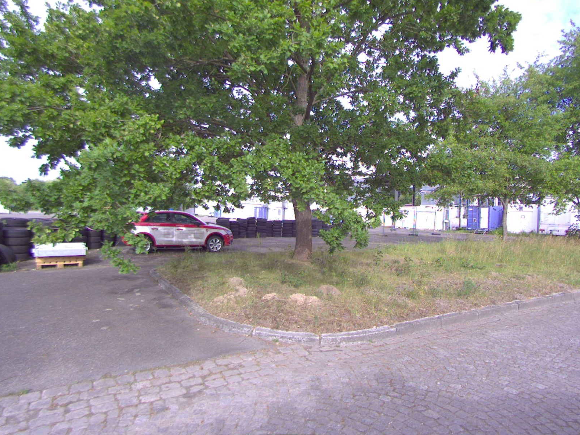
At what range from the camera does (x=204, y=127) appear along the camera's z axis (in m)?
5.85

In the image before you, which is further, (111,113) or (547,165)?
(547,165)

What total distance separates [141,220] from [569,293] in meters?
12.0

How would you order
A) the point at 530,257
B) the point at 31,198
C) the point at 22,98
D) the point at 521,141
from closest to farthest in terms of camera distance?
the point at 22,98 → the point at 31,198 → the point at 530,257 → the point at 521,141

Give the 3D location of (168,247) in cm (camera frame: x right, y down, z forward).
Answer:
(-454, 106, 1330)

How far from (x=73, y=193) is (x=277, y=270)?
132 inches

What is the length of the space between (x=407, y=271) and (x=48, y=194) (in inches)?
266

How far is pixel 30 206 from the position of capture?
4.98 meters

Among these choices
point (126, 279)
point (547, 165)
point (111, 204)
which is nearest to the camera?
point (111, 204)

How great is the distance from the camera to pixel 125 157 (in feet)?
14.3

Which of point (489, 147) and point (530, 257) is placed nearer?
point (530, 257)

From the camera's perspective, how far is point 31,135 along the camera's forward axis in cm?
442

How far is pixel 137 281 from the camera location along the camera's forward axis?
7.35 meters

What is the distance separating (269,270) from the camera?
7.46m

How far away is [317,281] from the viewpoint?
21.5 feet

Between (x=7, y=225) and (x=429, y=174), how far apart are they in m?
11.8

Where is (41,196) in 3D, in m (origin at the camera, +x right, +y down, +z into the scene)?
(-3.46, -0.28, 4.94)

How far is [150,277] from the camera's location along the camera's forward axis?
25.2 ft

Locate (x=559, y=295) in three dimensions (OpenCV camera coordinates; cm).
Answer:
(557, 155, 740)

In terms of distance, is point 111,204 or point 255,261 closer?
point 111,204

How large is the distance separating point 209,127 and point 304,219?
3292mm

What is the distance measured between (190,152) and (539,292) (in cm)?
720

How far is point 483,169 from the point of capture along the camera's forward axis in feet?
50.9
